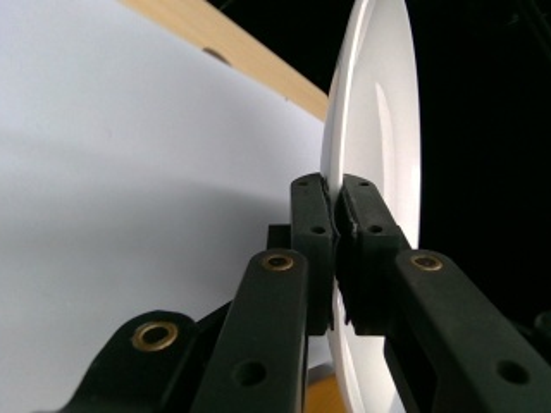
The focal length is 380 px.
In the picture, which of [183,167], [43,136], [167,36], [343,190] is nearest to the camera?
[343,190]

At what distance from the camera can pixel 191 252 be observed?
19.1cm

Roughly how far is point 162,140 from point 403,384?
0.172 meters

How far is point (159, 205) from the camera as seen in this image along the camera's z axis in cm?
18.5

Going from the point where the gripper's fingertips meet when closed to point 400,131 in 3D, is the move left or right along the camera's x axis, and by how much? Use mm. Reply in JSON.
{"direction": "right", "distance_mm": 56}

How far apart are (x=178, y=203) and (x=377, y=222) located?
13.4cm

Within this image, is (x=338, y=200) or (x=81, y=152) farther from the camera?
(x=81, y=152)

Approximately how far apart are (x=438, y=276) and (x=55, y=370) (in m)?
0.126

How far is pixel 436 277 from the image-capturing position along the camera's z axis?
6.7 centimetres

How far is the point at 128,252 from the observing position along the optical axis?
0.164 m

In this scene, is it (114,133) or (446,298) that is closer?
(446,298)

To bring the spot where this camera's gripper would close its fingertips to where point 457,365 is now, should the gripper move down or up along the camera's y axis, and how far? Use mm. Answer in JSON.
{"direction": "down", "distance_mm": 19}

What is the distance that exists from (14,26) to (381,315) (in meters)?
0.180

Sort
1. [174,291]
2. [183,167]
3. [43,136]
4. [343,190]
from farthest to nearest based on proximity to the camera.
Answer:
[183,167] → [174,291] → [43,136] → [343,190]

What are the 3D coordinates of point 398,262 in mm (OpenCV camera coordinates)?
(25, 11, 73)

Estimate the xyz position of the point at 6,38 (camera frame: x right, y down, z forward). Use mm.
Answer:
(-106, -66, 155)

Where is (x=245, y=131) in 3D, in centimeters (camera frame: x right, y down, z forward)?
(-2.1, -5.3, 26.8)

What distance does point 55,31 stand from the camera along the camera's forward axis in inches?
6.86

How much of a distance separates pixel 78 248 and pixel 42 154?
0.039 metres

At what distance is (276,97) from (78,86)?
182 mm

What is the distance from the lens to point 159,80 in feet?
0.713

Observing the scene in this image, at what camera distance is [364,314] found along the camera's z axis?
83 mm

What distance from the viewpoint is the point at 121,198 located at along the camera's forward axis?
170 mm

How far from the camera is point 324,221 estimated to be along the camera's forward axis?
89 millimetres

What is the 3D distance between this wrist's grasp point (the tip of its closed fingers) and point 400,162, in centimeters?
12.5

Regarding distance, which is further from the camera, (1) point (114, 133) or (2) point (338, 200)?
(1) point (114, 133)

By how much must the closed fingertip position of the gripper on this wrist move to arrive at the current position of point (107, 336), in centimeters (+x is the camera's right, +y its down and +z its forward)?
(-8.1, 4.7, 3.4)
